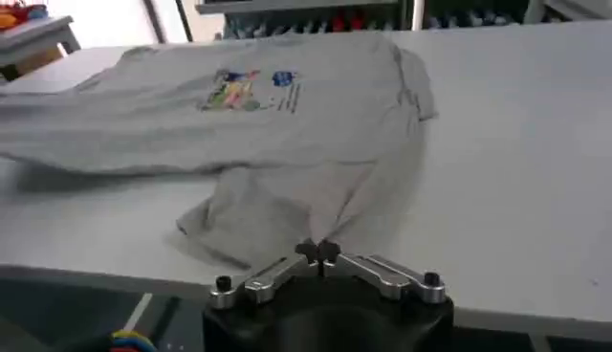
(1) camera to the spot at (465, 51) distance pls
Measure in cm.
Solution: 53.2cm
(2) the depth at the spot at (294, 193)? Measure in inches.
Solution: 11.3in
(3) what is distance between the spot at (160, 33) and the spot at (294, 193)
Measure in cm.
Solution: 236.2cm
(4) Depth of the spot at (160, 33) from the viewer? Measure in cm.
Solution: 215.5cm
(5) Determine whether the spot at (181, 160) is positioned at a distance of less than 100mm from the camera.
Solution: Nope
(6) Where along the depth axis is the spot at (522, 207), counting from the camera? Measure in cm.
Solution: 26.6cm
